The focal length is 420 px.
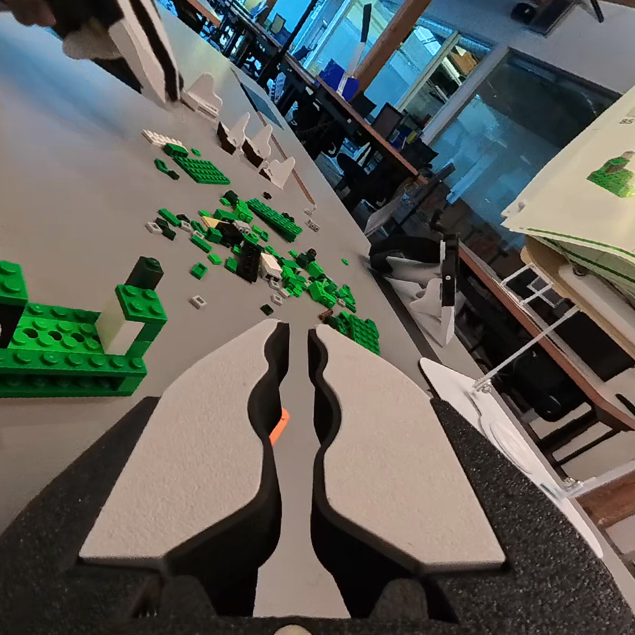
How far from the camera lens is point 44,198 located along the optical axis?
23.4cm

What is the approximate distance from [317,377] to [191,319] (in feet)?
0.532

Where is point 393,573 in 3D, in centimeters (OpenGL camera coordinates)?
(1.1, -3.9, -6.1)

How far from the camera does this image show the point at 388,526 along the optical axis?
0.065 m

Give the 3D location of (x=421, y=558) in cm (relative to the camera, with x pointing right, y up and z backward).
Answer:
(1.5, -3.6, -6.1)

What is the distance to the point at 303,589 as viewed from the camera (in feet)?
0.526

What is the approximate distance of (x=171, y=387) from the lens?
94mm

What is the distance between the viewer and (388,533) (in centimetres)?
6.4

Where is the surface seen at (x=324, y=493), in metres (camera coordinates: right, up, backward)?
(0.001, -0.031, -0.070)

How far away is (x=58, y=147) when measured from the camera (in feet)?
0.936

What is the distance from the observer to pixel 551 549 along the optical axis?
2.50 inches

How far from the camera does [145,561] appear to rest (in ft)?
0.190

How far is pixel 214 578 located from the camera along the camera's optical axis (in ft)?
0.211

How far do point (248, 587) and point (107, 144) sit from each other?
13.03 inches
